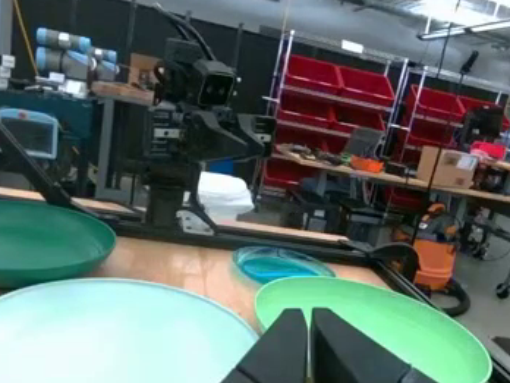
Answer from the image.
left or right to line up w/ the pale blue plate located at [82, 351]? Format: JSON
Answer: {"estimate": "left"}
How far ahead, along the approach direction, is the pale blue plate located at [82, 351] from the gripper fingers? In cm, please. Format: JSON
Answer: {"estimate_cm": 25.6}
